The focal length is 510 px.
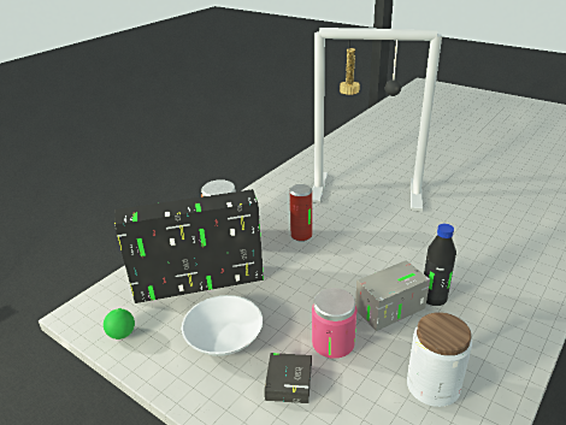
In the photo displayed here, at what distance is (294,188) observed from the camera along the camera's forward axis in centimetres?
118.4

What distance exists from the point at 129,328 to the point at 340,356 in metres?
0.398

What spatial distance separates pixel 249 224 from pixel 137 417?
0.859m

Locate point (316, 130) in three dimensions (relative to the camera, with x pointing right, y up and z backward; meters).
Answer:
(0.087, 0.214, -1.340)

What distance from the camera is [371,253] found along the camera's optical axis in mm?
1187

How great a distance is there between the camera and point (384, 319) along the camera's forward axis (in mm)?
975

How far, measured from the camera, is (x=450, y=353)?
765 millimetres

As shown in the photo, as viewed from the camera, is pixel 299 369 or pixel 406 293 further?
pixel 406 293

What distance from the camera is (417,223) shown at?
1.284 metres

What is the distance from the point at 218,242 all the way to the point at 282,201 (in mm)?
389

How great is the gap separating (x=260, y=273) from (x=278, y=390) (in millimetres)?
315

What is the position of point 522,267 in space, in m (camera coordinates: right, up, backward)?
(0.528, -0.122, -1.125)

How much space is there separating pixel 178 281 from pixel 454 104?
53.48 inches

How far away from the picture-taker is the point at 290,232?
124.2cm

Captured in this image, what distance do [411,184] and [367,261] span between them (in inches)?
14.31

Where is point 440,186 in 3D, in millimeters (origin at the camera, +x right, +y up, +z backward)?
(442, 74, -1436)

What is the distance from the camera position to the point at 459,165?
5.033 feet

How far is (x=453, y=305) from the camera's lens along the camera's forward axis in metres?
1.033

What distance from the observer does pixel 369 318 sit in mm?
990
